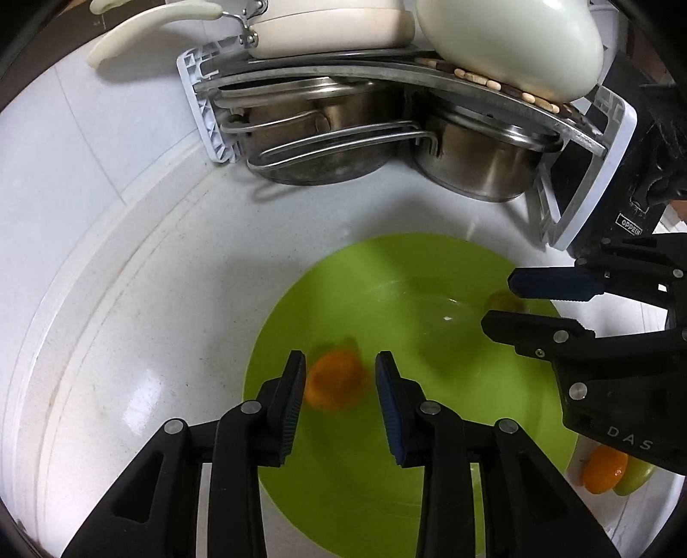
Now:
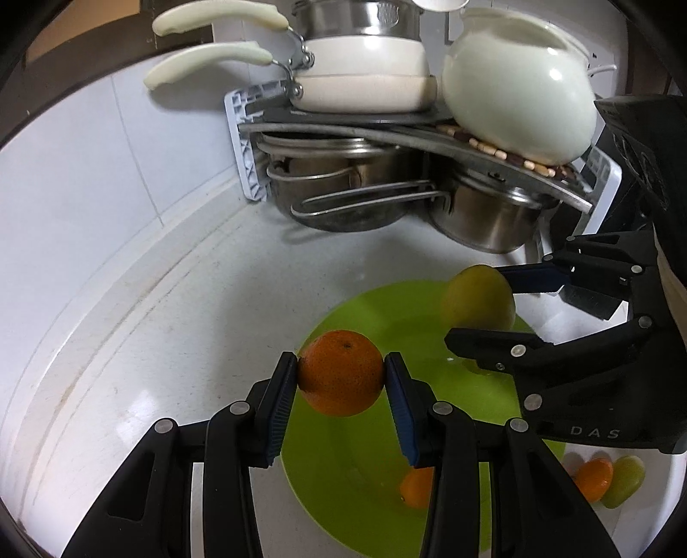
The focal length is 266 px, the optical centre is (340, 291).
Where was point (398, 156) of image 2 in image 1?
[373, 95]
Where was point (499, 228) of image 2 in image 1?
[496, 173]
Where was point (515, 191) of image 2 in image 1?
[513, 130]
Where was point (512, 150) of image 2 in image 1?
[507, 82]
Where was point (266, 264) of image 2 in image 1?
[233, 229]
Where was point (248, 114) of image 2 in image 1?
[205, 73]
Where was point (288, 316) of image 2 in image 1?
[257, 285]
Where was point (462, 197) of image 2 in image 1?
[451, 138]
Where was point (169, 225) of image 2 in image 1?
[131, 202]
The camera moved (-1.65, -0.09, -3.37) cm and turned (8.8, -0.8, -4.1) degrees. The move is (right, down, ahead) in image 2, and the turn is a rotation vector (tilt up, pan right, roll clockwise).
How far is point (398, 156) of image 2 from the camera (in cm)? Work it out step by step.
Match in image 1: (373, 95)
Lens distortion: too large to triangulate
Depth ≈ 23.9 cm
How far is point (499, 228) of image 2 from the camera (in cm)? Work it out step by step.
Match in image 1: (496, 173)
Lens distortion: too large to triangulate
Depth ≈ 25.2 cm
